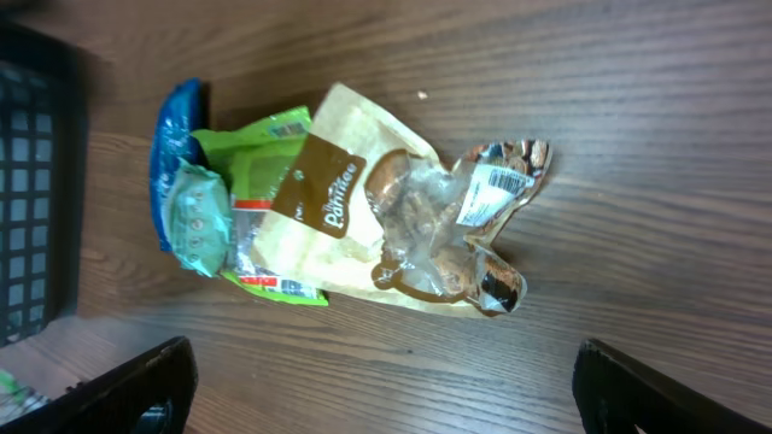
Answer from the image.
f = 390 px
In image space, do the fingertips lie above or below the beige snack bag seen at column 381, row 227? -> The fingertips appear below the beige snack bag seen at column 381, row 227 in the picture.
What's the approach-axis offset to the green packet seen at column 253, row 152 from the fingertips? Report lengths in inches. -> Something like 10.9 in.
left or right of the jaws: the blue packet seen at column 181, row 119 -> Left, judging by the image.
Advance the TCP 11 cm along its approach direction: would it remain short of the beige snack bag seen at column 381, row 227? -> yep
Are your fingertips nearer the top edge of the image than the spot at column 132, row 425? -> Yep.
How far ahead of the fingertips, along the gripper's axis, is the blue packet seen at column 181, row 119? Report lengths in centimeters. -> Roughly 32.9 cm.
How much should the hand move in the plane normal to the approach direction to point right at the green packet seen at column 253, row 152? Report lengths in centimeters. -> Aligning the claw with the green packet seen at column 253, row 152 in the gripper's own frame takes 12.0 cm left and 2.5 cm down.
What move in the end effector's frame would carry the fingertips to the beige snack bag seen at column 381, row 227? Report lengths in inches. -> Using the gripper's own axes, the move from the fingertips to the beige snack bag seen at column 381, row 227 is 0.1 in left, 2.4 in down and 7.7 in forward.
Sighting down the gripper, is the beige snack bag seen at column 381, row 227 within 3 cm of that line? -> nope
